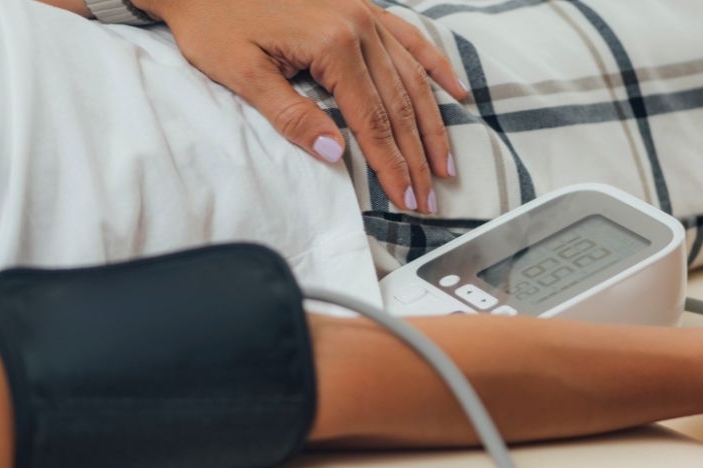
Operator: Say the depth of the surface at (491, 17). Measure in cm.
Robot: Approximately 83.1 centimeters.
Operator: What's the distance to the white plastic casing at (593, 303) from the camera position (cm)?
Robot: Approximately 69.7 centimeters.
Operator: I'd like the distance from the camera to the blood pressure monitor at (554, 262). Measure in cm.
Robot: Approximately 73.0 centimeters.
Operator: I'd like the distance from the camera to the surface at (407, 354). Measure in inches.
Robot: Approximately 23.4 inches.
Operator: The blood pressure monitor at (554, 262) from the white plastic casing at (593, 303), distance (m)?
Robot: Approximately 0.039 meters.
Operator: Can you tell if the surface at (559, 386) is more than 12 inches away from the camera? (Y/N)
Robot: Y.
